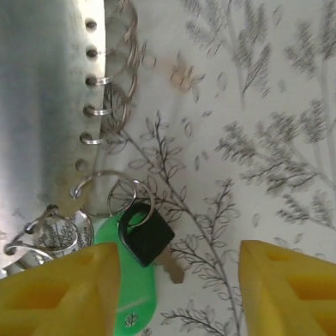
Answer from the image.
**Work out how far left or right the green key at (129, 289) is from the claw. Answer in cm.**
1.9 cm left

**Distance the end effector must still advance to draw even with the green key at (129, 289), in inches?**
0.7 in

